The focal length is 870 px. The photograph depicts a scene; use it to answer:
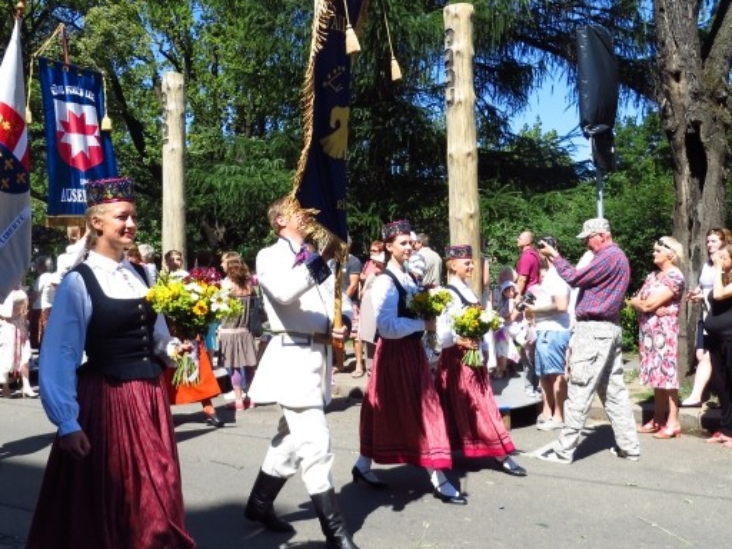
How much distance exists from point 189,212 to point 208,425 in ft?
42.6

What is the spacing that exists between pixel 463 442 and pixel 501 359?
4685 millimetres

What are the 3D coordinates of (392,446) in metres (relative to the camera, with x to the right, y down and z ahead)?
(0.18, 1.18, 6.01)

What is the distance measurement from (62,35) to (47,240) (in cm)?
2779

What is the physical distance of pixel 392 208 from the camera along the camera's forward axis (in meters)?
17.2

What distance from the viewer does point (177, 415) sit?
959 centimetres

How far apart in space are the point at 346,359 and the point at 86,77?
23.1 feet

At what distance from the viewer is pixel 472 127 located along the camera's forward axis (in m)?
8.93

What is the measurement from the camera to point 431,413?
5.96 metres

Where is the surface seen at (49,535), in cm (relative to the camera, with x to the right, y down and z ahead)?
(-138, 114, 374)

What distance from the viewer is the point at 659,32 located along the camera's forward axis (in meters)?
11.0

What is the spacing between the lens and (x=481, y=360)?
6638 mm

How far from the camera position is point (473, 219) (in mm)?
8835

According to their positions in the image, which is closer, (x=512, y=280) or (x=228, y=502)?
(x=228, y=502)

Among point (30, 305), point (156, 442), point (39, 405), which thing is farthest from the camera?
point (30, 305)

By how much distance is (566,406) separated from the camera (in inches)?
283

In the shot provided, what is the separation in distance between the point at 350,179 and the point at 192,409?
27.6ft

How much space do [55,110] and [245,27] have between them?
10753 millimetres

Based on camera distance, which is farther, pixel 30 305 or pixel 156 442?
pixel 30 305

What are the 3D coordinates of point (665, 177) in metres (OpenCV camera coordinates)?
(5.49, -1.78, 16.23)

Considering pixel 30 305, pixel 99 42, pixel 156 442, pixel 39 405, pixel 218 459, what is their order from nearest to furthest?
pixel 156 442, pixel 218 459, pixel 39 405, pixel 30 305, pixel 99 42

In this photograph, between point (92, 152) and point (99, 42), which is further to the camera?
point (99, 42)

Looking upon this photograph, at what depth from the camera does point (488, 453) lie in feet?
21.5
